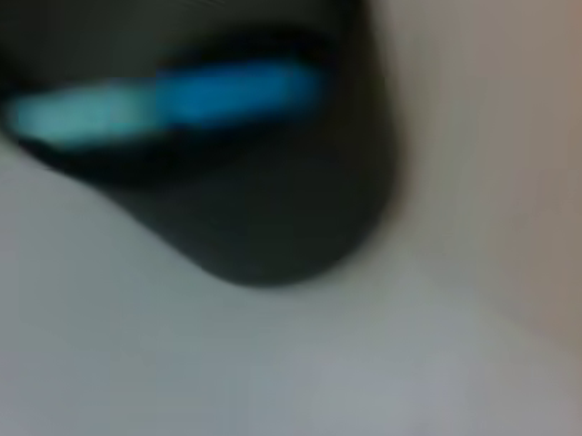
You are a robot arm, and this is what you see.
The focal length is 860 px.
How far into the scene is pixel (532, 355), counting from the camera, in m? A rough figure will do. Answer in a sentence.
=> Seen from the camera, pixel (532, 355) lies at a depth of 0.23 m.
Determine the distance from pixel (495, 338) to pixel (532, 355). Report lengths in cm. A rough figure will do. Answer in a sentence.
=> Measured point to point, pixel (495, 338) and pixel (532, 355) are 1 cm apart.
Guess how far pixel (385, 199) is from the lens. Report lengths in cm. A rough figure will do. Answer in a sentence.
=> The distance between the lens and pixel (385, 199) is 24 cm.
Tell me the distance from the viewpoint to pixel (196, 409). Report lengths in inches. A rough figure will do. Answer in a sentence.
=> The range from the camera to pixel (196, 409) is 10 in.
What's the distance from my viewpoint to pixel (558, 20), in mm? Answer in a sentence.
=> The estimated depth of pixel (558, 20) from the camera is 252 mm.
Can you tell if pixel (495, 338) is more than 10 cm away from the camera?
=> yes
